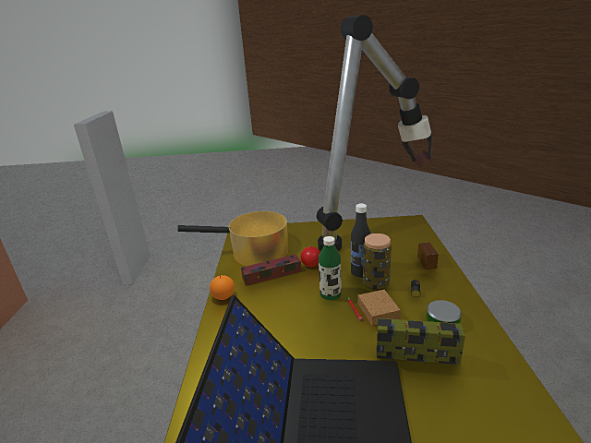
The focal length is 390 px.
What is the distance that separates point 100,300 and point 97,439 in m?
1.11

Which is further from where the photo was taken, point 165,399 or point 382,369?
point 165,399

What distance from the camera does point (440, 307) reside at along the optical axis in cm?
102.3

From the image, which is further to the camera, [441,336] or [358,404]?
[441,336]

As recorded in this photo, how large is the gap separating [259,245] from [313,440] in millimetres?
652

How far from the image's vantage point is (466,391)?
0.83 metres

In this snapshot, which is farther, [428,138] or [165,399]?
[165,399]

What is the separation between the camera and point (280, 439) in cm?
73.6

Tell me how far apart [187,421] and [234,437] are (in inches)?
3.94

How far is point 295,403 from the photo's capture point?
0.82 m

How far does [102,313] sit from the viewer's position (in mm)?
2513

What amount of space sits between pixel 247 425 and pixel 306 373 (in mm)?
228

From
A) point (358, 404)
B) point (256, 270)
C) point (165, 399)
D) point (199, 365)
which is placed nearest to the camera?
point (358, 404)

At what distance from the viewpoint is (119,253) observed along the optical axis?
266.3cm

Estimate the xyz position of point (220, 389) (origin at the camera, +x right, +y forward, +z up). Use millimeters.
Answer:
(-129, 677, -288)

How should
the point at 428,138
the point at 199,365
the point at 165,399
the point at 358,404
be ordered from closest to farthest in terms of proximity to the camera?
the point at 358,404
the point at 199,365
the point at 428,138
the point at 165,399

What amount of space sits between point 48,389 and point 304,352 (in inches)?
67.56

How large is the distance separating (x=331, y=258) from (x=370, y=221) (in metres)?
0.54

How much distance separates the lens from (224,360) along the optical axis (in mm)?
725

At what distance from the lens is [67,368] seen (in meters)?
2.10

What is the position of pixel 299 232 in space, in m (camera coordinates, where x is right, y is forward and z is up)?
(0.016, 1.523, -0.041)

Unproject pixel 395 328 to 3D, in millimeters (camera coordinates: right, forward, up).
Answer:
(226, 891, -241)

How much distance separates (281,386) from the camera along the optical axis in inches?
32.56
